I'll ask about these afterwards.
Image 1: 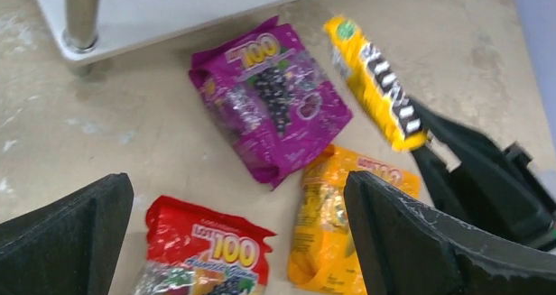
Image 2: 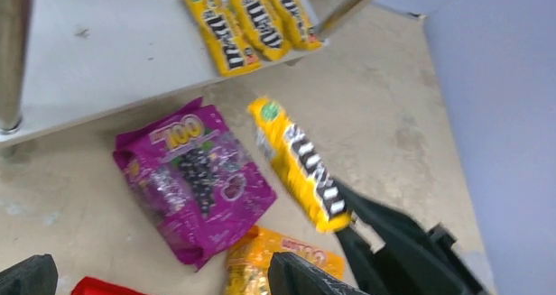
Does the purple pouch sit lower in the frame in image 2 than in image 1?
Yes
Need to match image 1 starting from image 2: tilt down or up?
Down
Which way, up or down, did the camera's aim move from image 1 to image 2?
Up
